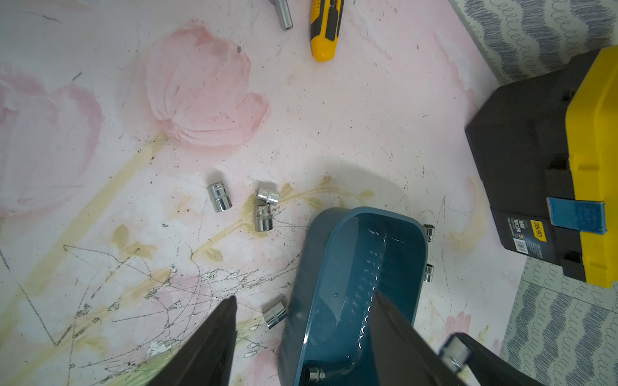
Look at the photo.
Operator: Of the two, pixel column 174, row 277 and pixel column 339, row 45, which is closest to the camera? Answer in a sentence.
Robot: Pixel column 174, row 277 is closer.
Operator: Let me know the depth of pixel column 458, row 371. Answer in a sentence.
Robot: The depth is 17.0cm.
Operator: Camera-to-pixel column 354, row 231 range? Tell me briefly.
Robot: Roughly 31.0cm from the viewpoint.
